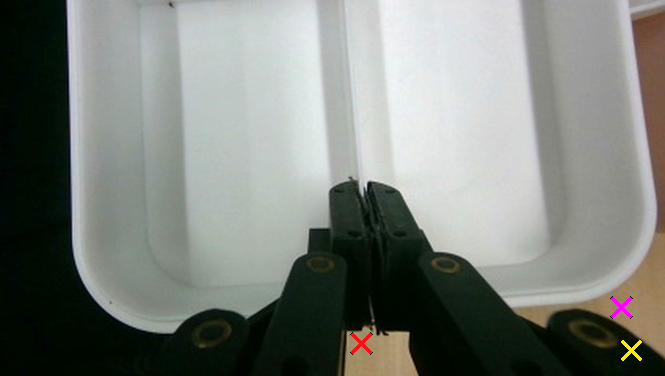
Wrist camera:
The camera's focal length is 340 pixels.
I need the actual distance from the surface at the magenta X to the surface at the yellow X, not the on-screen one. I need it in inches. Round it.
That's roughly 9 inches.
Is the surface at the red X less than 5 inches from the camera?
No
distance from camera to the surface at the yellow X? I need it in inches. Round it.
Depth: 2 inches.
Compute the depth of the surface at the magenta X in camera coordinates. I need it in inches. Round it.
That's 9 inches.
